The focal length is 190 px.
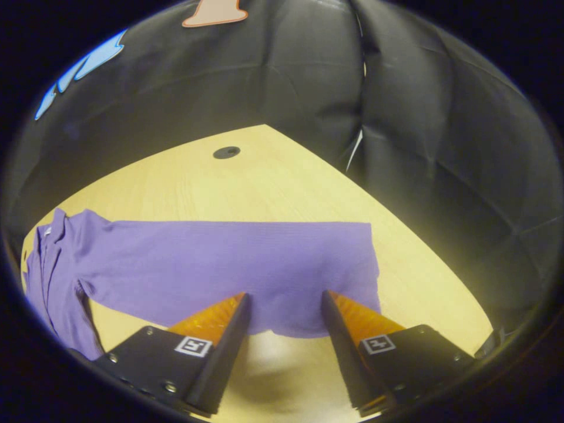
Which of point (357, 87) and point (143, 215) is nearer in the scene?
point (143, 215)

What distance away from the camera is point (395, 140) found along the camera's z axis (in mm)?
369

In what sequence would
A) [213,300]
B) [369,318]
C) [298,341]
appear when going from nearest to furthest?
[369,318], [298,341], [213,300]

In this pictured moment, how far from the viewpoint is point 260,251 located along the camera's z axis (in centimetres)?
16.7

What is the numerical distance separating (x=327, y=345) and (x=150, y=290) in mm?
162

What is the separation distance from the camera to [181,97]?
1.045ft

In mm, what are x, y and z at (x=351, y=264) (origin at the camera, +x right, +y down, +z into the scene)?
(61, 52, 151)

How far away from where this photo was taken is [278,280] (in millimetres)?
145

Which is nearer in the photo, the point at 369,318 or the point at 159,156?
the point at 369,318

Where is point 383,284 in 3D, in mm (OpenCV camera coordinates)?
(87, 70, 133)

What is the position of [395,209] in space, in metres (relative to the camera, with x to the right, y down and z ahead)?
(0.307, -0.008, 0.444)

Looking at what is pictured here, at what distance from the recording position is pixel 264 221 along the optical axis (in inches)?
7.86

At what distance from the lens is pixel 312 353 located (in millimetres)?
96

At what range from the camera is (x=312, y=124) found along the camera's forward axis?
477mm

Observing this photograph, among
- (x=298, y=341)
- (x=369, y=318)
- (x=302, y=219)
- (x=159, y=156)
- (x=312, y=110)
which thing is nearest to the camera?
(x=369, y=318)

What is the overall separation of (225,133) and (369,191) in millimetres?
442

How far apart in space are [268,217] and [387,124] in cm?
40.6

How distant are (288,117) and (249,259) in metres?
0.458

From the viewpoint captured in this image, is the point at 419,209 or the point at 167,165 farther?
the point at 419,209

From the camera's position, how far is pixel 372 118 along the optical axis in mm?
396

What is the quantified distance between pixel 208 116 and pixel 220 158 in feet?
0.621

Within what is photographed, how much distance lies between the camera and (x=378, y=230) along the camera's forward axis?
7.17 inches

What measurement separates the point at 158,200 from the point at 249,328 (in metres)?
0.232
